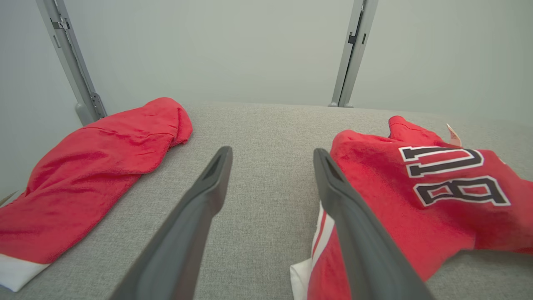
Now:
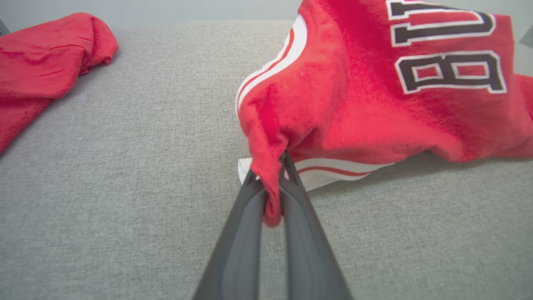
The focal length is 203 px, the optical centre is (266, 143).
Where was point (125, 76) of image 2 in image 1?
[197, 157]
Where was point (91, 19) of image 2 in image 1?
[178, 109]
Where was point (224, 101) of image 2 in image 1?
[274, 190]
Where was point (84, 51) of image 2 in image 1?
[172, 138]
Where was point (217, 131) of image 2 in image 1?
[268, 219]
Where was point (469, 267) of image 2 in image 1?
out of view
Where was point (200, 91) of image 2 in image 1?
[255, 179]
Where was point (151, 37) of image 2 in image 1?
[215, 120]
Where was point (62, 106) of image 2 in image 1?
[150, 180]
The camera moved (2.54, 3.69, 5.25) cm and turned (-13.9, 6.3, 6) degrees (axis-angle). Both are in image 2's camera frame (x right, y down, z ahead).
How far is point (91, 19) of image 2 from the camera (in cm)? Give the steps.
Match in image 1: (178, 109)
Lens distortion: too large to triangulate
Depth ~ 22.6 cm
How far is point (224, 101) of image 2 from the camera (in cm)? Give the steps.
Match in image 1: (274, 190)
Lens distortion: small
Without the rotation = (274, 190) rotated by (13.9, -6.3, -6) degrees = (254, 140)
Disparity in y = 140 - 101 = 39 px
Pixels from centre = 140 - 143 = -3 px
Depth = (focal length * move down - pixels from centre * move ahead) / disparity = (203 * 3.69 - (-3) * 5.25) / 39 = (749.07 - (-15.75)) / 39 = 764.82 / 39 = 19.6 cm
